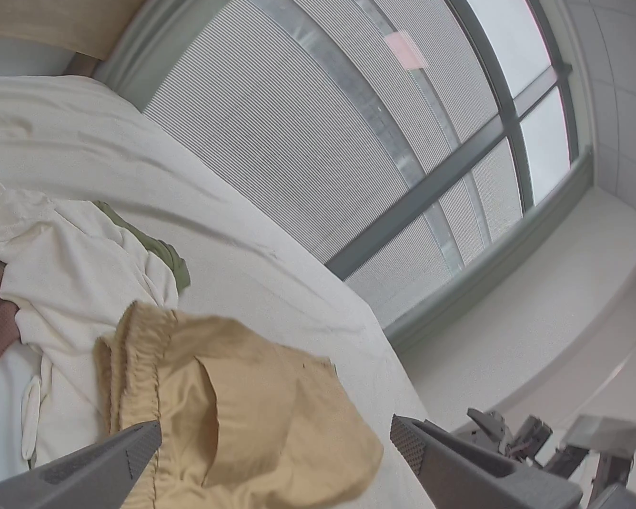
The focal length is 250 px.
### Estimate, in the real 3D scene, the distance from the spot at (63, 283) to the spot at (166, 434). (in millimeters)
139

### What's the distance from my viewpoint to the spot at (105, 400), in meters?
0.103

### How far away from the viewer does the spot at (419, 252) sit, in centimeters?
163.2

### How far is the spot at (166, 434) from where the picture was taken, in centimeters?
10.9

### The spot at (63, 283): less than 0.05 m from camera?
no

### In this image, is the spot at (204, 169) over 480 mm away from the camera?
yes

